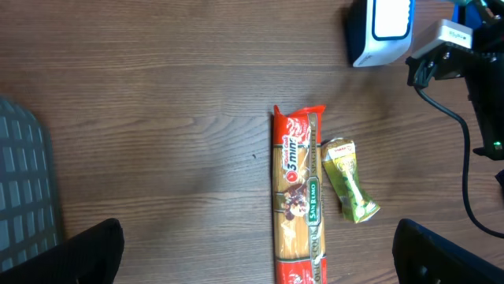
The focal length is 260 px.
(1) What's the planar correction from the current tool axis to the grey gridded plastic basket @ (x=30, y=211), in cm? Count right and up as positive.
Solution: -25.1, -12.3
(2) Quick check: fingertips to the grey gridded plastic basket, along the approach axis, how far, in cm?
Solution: 15.0
